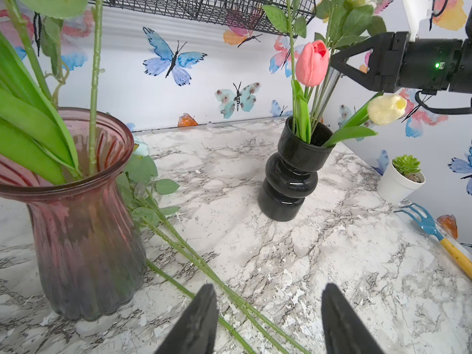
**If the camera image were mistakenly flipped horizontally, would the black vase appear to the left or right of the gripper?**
Left

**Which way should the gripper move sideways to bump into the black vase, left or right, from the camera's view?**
Right

